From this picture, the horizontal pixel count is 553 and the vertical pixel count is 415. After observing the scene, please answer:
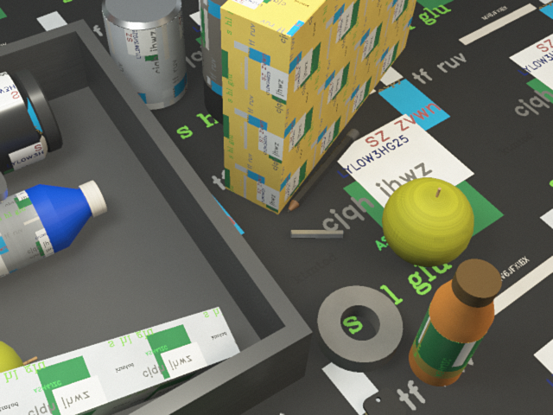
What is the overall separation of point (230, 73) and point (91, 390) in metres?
0.255

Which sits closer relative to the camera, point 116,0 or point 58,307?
point 58,307

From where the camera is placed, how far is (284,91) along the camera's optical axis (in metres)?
0.519

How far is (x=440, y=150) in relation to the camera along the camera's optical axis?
0.699 metres

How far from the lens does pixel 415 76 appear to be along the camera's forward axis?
0.765 metres

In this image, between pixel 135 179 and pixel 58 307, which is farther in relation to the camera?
pixel 135 179

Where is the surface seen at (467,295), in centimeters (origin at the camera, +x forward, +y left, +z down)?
(45.2, -12.5, 5.7)

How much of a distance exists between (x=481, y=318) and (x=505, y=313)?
132 millimetres

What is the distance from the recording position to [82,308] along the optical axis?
0.570 m

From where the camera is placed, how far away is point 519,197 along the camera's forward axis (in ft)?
2.185

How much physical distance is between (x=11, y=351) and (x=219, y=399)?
0.153m

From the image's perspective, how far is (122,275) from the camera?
59.1 centimetres

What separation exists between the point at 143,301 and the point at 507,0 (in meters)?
0.590

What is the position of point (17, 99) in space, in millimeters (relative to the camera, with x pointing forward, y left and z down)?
(597, 223, -93)

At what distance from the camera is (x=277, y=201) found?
0.625 m

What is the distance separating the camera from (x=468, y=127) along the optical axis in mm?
720

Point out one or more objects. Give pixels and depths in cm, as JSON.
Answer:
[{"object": "box", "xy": [298, 83], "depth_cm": 53.2}, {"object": "bottle", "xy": [455, 323], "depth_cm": 47.3}]

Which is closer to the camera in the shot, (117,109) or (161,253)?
(161,253)
